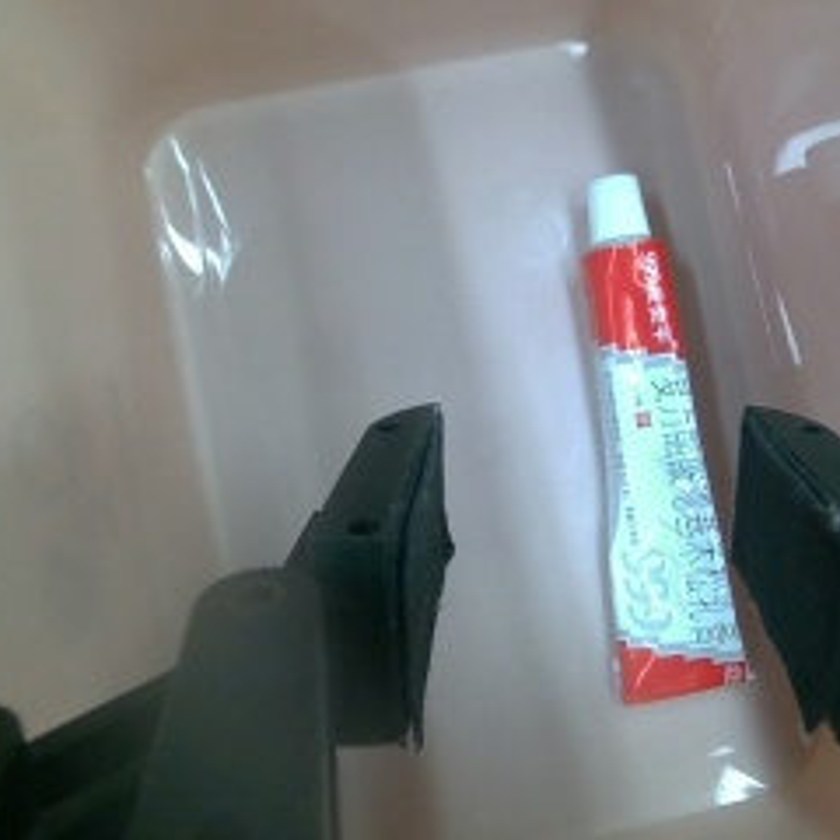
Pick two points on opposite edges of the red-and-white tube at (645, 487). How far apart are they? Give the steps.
True size ≈ 12.6 cm
Edge pixels: (588, 190), (686, 695)
Size in pixels = √((686 − 588)² + (695 − 190)²) = 514 px
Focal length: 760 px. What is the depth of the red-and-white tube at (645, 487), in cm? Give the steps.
Depth = focal length × true size ÷ size in pixels = 760 × 12.6 ÷ 514 = 18.6 cm
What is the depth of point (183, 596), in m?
0.172
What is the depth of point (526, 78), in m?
0.200
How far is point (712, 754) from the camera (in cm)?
19.4
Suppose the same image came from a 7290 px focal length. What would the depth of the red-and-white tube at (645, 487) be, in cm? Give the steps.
Depth = focal length × true size ÷ size in pixels = 7290 × 12.6 ÷ 514 = 178.7 cm
